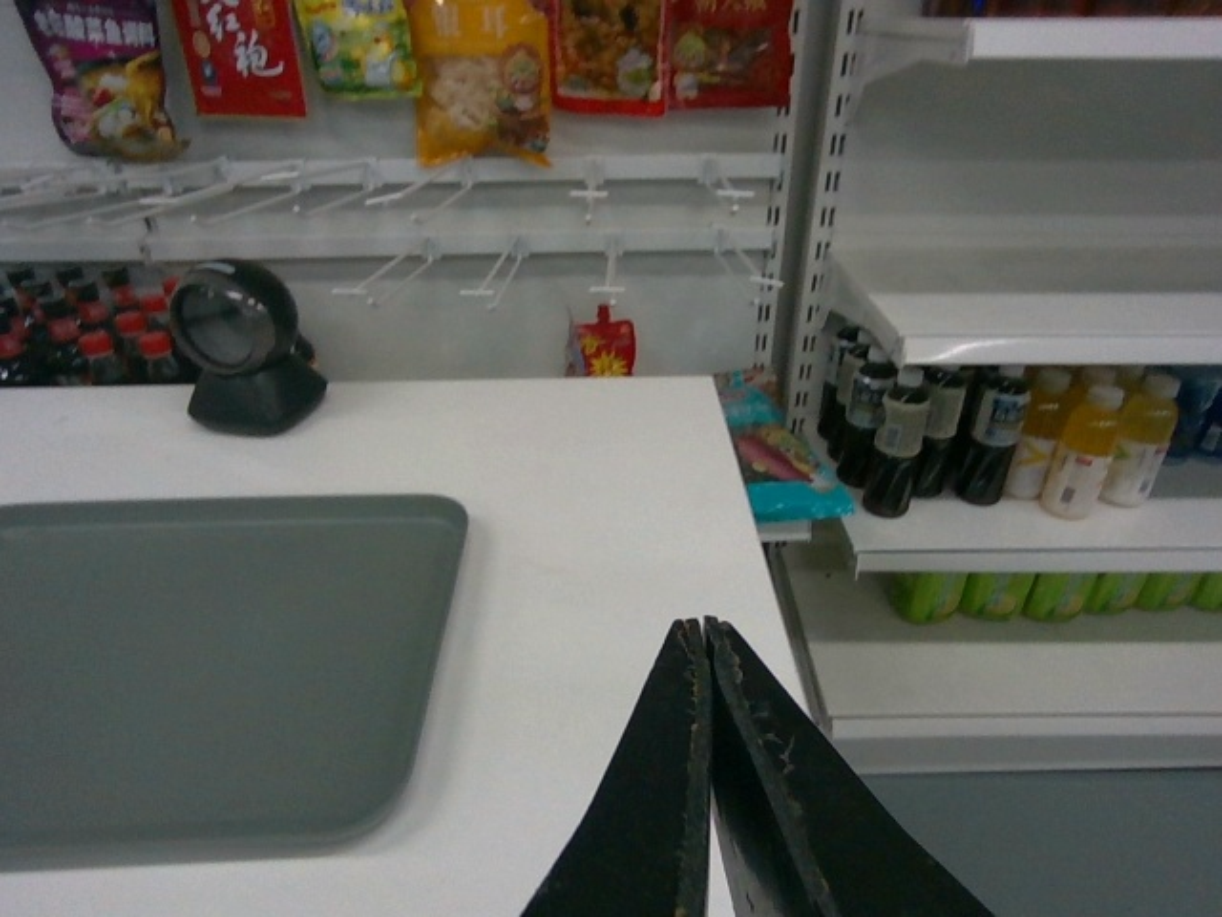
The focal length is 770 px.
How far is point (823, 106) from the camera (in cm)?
101.1
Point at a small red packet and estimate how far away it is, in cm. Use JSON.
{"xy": [239, 42], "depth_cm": 89.9}
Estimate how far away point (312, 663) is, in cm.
41.0
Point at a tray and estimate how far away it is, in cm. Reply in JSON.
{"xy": [273, 740], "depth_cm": 37.0}
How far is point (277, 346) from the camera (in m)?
0.61
